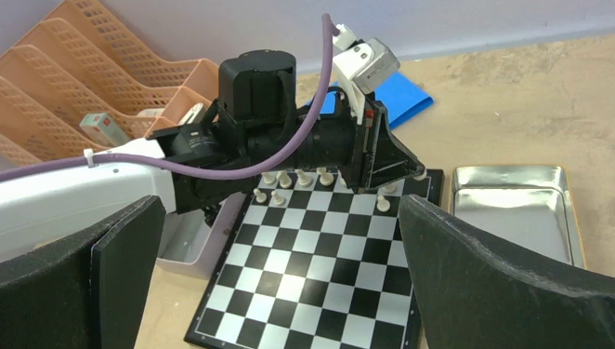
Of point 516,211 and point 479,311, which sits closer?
point 479,311

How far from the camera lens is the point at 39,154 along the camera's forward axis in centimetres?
74.9

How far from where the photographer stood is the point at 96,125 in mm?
740

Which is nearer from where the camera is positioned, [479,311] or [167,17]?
[479,311]

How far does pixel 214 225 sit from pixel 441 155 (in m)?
0.33

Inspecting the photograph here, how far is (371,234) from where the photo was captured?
50.8cm

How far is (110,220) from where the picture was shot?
0.369ft

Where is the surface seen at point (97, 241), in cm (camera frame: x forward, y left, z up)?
(9.7, 5.2, -1.7)

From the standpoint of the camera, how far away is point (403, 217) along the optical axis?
14.8 centimetres

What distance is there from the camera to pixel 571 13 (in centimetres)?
61.3

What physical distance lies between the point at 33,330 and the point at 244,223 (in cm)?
52.3

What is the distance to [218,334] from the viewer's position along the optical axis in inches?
19.54

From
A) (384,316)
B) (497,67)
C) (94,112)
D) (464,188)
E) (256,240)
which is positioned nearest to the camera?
(384,316)

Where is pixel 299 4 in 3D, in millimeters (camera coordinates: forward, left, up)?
(700, 14, 299)

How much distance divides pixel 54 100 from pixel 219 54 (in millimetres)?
339

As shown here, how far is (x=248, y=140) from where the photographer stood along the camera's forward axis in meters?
0.37

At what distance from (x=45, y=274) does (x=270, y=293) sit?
1.475 feet

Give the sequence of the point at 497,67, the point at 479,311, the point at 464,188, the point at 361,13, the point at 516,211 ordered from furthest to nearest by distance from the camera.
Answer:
the point at 361,13 → the point at 497,67 → the point at 464,188 → the point at 516,211 → the point at 479,311

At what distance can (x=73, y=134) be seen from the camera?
728 mm

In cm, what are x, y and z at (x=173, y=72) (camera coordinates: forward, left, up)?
(84.1, 28.8, 21.9)

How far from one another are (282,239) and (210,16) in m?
0.48

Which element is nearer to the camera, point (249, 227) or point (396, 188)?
point (396, 188)

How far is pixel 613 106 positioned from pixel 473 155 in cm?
17.5
